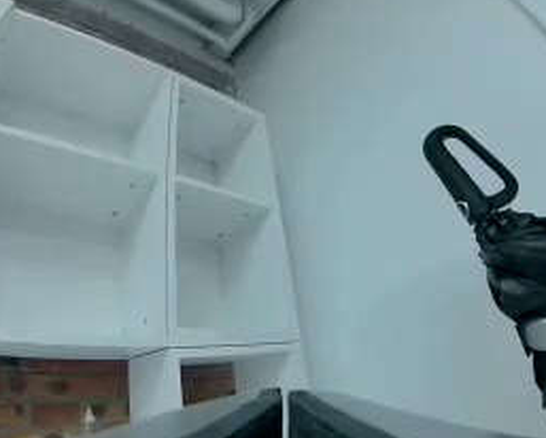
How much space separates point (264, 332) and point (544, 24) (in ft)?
3.093

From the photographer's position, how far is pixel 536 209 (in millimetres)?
518

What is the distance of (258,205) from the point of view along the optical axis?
0.798 m

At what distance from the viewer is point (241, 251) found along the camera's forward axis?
34.79 inches

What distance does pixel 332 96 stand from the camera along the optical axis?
3.363 ft

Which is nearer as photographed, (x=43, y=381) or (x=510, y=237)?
(x=510, y=237)

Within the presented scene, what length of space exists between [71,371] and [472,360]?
2.889 ft

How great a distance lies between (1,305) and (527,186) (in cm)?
109.5

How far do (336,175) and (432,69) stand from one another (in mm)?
401

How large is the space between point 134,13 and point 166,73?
820 millimetres

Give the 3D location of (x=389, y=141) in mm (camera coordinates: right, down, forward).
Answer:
(313, -211, 821)

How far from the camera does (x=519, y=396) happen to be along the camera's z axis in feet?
1.524

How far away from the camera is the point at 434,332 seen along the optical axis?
63.0cm

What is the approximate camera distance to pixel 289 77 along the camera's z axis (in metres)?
1.235

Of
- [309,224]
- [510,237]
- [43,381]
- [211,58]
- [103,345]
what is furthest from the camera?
[211,58]

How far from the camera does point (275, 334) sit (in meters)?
0.668

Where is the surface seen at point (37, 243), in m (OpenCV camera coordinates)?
(-0.534, 0.052, 0.637)

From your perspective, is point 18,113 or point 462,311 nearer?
point 462,311

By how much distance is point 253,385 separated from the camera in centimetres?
74.2

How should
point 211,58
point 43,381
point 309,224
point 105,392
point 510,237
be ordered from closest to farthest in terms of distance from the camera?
point 510,237 → point 43,381 → point 105,392 → point 309,224 → point 211,58

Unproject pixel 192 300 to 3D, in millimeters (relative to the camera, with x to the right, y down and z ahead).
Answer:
(-217, 219, 833)

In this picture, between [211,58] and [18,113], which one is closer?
[18,113]

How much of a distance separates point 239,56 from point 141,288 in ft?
4.739
